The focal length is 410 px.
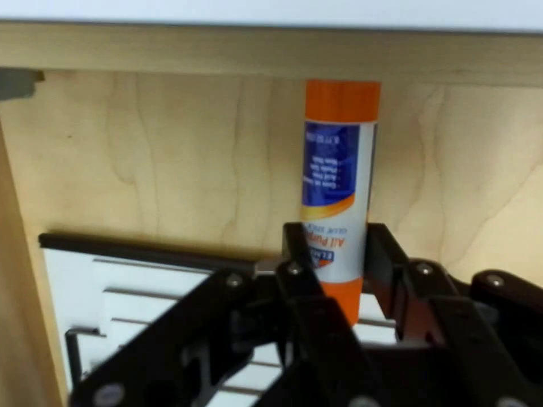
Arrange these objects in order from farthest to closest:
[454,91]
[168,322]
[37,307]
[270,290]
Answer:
1. [37,307]
2. [454,91]
3. [270,290]
4. [168,322]

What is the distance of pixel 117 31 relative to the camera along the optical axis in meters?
0.112

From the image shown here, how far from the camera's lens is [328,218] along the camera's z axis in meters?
0.153

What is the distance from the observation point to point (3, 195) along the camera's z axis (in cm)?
22.0

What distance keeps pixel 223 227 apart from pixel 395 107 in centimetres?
10.6

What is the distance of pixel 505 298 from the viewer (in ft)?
0.378

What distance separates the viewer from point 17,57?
118mm

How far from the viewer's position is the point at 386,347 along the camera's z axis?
0.098m

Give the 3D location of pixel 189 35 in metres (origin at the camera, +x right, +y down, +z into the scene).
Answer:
(-0.022, -0.045, 0.111)

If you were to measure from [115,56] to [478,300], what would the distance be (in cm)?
12.4

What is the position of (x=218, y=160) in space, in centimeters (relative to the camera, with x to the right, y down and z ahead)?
(-2.7, -2.2, 21.1)

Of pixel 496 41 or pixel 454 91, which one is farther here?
pixel 454 91

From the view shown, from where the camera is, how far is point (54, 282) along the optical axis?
243 millimetres

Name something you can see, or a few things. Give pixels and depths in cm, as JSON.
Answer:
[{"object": "glue stick", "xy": [334, 170], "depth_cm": 14.8}]

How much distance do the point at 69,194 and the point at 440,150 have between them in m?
0.195

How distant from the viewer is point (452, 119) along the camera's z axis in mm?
193

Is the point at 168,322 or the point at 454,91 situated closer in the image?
the point at 168,322

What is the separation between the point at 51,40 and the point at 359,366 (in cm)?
11.5
